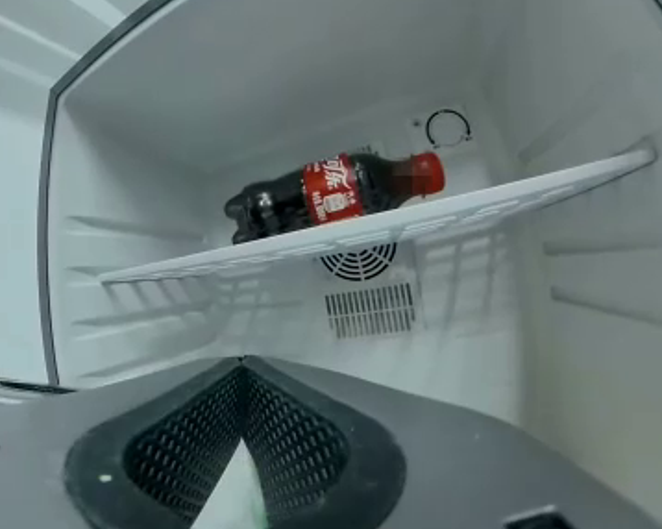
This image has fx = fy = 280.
farther target (the surface at x=256, y=219, the round fan grille): the round fan grille
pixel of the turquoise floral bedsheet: not found
depth at the surface at x=309, y=267: 31.0 cm
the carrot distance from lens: not in this picture
